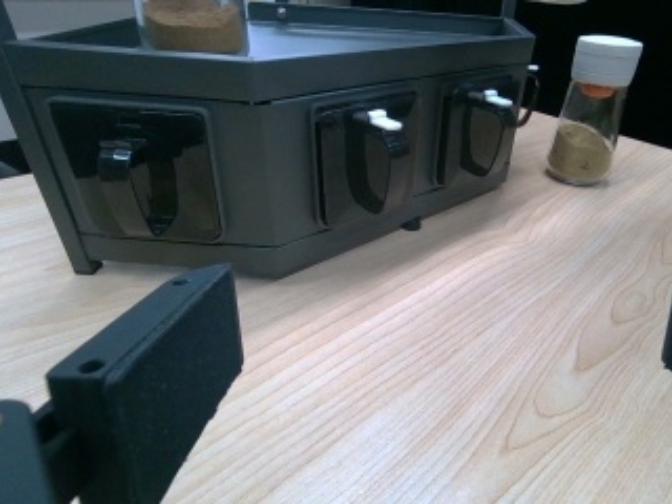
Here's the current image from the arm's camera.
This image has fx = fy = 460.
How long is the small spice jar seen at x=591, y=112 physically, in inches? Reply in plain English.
Probably 6.4 inches.
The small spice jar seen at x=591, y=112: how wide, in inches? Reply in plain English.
My estimate is 2.6 inches.
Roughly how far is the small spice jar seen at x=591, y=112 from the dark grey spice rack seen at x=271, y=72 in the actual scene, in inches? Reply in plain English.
Straight line: 15.0 inches.
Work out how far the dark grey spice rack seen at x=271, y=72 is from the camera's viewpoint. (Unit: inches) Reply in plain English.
10.8 inches, roughly.
